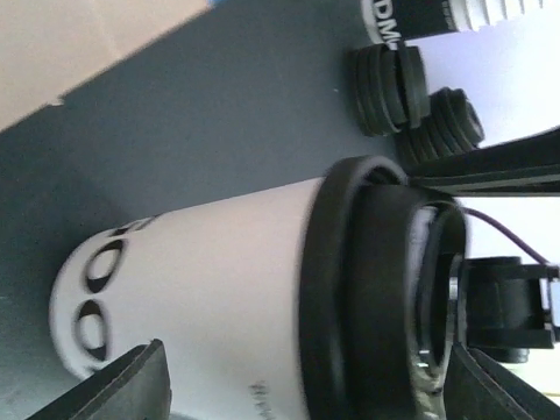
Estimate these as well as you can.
Operator: Give me the direct distance from the point at column 121, row 205 to the point at column 192, row 119. (in inches) Number only.
Robot: 2.6
Operator: If you measured straight from the point at column 483, row 261 to the point at column 410, row 293 with a ruler, what would you get, in inches? Number only.
Robot: 12.8
Operator: Is it the point at column 121, row 205 or the point at column 486, row 171 that's closer to the camera?
Robot: point at column 486, row 171
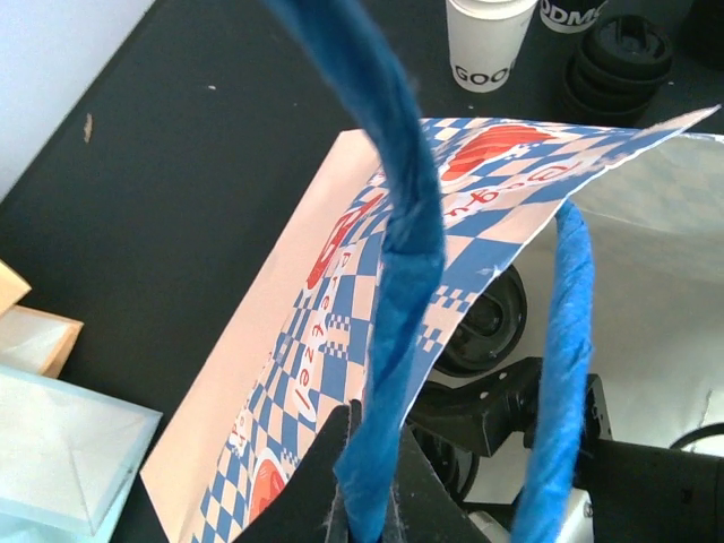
Operator: Give me the direct distance from the point at column 1, row 361 to the point at column 85, row 371. (in inches) Number only.
Robot: 2.9
Operator: If you measured straight from the point at column 261, row 156 to the point at column 98, row 412 with a ruler, what would you get, in inches? Number only.
Robot: 11.9
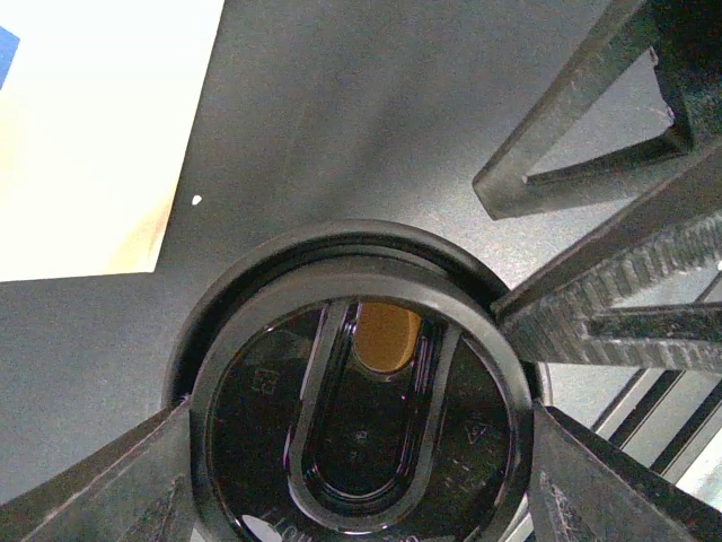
Operator: Give me the direct distance from the point at column 310, row 18 to the point at column 614, row 158. (in inches) Number only.
Robot: 5.7
Operator: If you measured straight from the point at column 702, row 27 to the point at column 618, row 466 with a ruler, what would you get, in inches? Number only.
Robot: 4.3
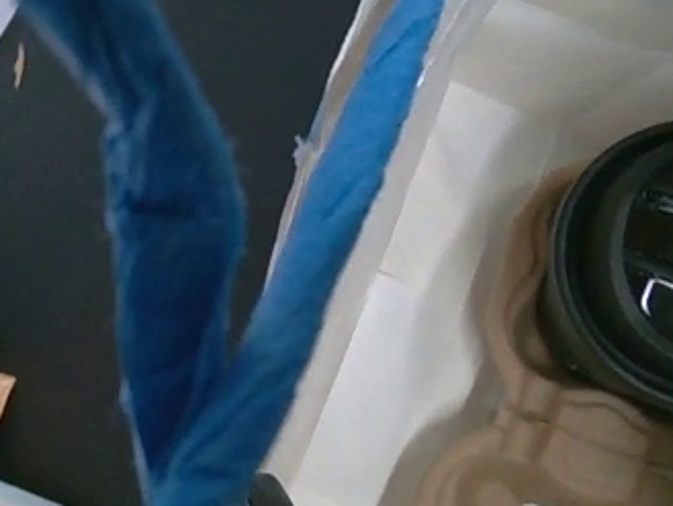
Operator: Give me the direct distance from the point at column 516, row 74 to the point at column 113, row 437. (in inches) Number only.
Robot: 11.1
Operator: If you measured straight from the point at column 408, row 482 to the point at column 633, row 199 with a ruler, what would you get, in inches? Number only.
Robot: 5.8
